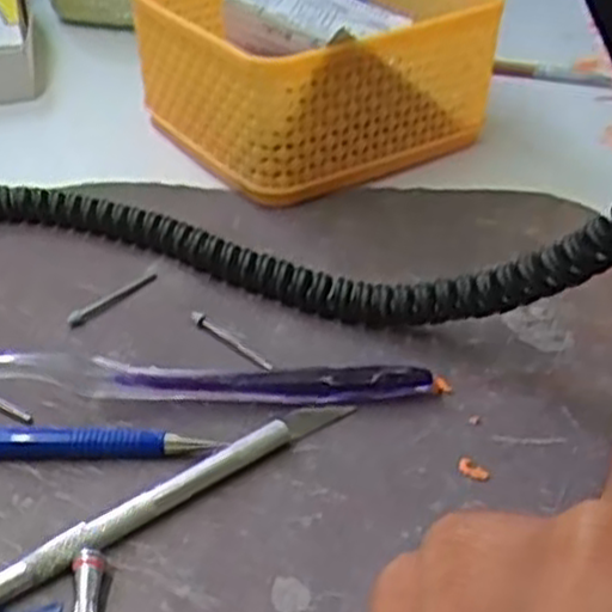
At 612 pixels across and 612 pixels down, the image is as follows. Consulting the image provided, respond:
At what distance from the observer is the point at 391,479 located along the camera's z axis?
10.39 inches

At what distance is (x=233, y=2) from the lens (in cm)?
40.2

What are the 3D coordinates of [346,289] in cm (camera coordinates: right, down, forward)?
(1.4, -0.5, 31.9)

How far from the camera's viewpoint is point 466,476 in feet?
0.87

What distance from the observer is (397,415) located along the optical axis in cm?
28.6

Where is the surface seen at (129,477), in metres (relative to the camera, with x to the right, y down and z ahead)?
(-0.053, 0.052, 0.263)

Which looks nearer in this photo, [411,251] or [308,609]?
[308,609]

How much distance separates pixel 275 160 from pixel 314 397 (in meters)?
0.12

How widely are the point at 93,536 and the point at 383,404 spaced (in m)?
0.10

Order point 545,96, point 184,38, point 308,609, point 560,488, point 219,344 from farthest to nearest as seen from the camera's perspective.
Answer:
point 545,96 → point 184,38 → point 219,344 → point 560,488 → point 308,609

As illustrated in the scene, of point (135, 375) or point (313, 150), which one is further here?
point (313, 150)

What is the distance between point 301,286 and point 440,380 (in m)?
0.06

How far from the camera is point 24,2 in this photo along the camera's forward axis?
0.56m

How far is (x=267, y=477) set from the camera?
26.1 cm

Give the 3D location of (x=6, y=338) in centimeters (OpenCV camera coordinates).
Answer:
(-11.0, 1.2, 32.2)

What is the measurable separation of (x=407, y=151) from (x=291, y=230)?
2.86 inches

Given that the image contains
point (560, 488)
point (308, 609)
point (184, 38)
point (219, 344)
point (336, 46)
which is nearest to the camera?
point (308, 609)

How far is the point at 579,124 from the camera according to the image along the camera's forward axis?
50.1 centimetres

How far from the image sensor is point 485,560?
0.427 feet

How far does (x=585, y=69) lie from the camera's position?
0.49 meters

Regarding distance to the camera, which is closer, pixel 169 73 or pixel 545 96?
pixel 169 73

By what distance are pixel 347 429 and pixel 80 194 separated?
17.3cm

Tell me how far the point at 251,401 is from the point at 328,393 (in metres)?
0.03
